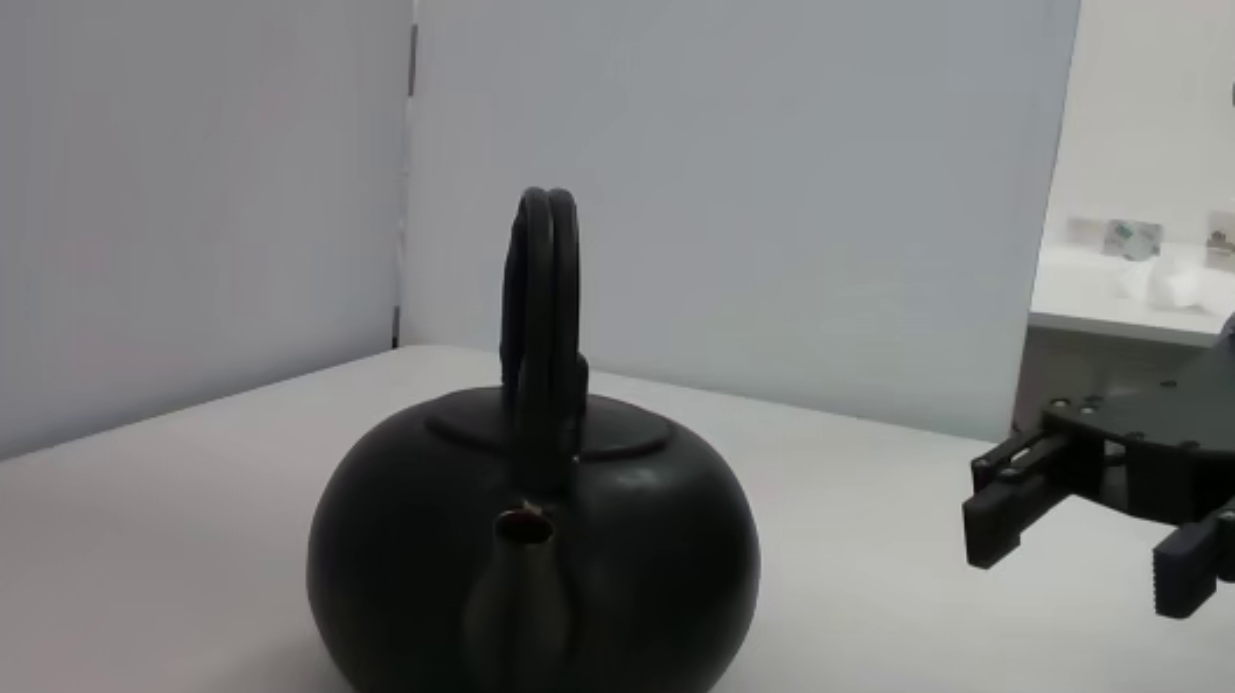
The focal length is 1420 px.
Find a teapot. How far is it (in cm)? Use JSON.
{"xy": [533, 551], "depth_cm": 33.4}
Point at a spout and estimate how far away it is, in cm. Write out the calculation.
Position in the image: (517, 617)
Opposite edges: (470, 600), (568, 600)
Size in the image = 568 - 470 = 98 px
Real size ≈ 2.5 cm
Distance from the camera = focal length · real size / size in the image = 1420 · 2.5 / 98 = 36.2 cm
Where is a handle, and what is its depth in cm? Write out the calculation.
Position in the image: (545, 372)
Opposite edges: (534, 189), (549, 488)
Size in the image = √((549 - 534)² + (488 - 189)²) = 299 px
Real size ≈ 8.5 cm
Distance from the camera = focal length · real size / size in the image = 1420 · 8.5 / 299 = 40.4 cm
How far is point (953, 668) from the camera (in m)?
0.493
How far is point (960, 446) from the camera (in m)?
0.806
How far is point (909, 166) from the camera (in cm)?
82.8
